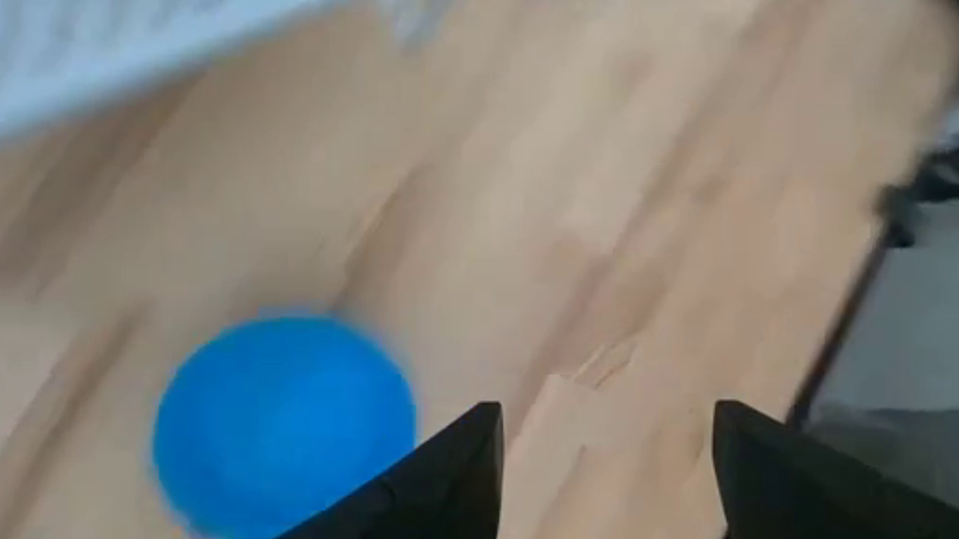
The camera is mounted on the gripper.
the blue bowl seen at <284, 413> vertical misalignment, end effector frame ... Down 10.2 centimeters.
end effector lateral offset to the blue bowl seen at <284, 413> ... Left 16.0 centimeters.
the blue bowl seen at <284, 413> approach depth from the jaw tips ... 20.0 centimeters.
